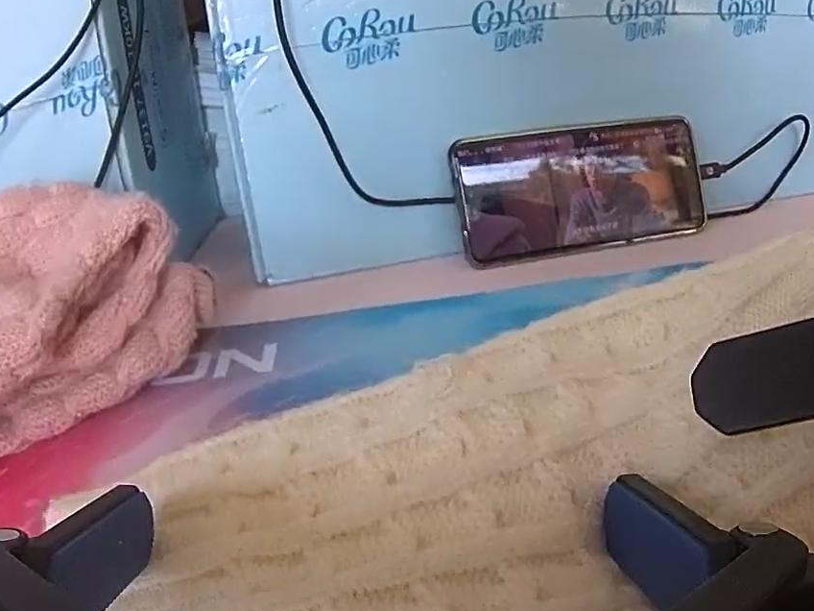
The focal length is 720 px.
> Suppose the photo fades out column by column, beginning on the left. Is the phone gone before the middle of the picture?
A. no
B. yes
A
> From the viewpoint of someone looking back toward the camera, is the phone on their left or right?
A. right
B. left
B
